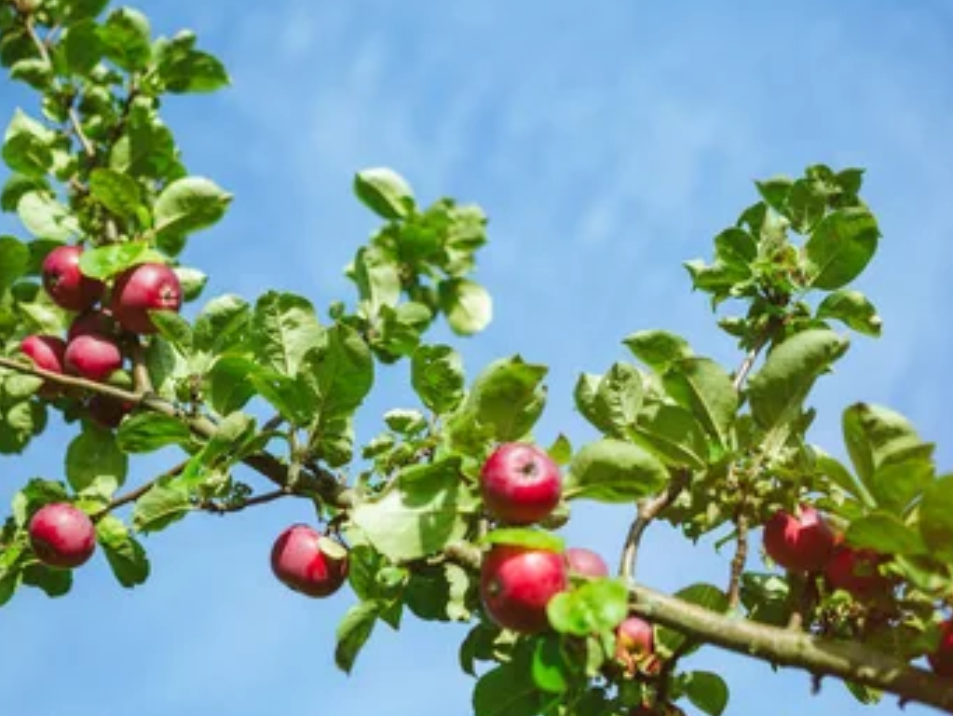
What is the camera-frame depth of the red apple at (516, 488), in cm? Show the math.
Opposite edges: (479, 483), (563, 483)
Physical size parallel to the image plane ≈ 18.5 cm
Apparent size = 563 − 479 = 84 px
Focal length ≈ 970 px
Distance = focal length × physical size ÷ apparent size = 970 × 18.5 ÷ 84 = 213.6 cm
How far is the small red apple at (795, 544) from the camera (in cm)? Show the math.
Opposite edges: (762, 540), (838, 540)
Physical size parallel to the image plane ≈ 18.9 cm
Apparent size = 838 − 762 = 76 px
Distance = focal length × physical size ÷ apparent size = 970 × 18.9 ÷ 76 = 241.2 cm
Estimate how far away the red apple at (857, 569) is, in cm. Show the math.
Opposite edges: (827, 561), (890, 586)
Physical size parallel to the image plane ≈ 16.5 cm
Apparent size = √((890 − 827)² + (586 − 561)²) = 68 px
Distance = focal length × physical size ÷ apparent size = 970 × 16.5 ÷ 68 = 235.4 cm
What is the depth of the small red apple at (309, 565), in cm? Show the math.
Opposite edges: (275, 540), (342, 586)
Physical size parallel to the image plane ≈ 22.1 cm
Apparent size = √((342 − 275)² + (586 − 540)²) = 81 px
Distance = focal length × physical size ÷ apparent size = 970 × 22.1 ÷ 81 = 264.7 cm
